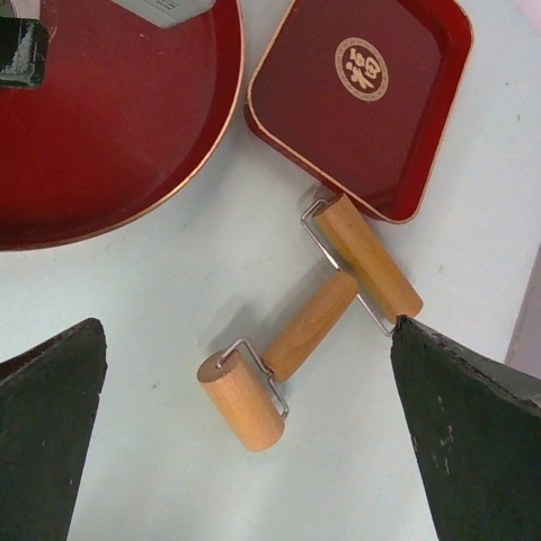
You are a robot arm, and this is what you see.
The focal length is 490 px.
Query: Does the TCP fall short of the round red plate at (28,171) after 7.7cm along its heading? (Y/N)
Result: Y.
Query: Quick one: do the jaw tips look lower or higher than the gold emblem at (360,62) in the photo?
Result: Lower.
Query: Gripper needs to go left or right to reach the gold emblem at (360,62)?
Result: right
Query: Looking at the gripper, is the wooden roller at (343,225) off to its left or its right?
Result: right
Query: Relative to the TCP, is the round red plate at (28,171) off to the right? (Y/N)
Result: N.
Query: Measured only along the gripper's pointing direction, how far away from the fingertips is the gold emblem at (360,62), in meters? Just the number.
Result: 0.303
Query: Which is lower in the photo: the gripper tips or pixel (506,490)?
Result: Pixel (506,490).
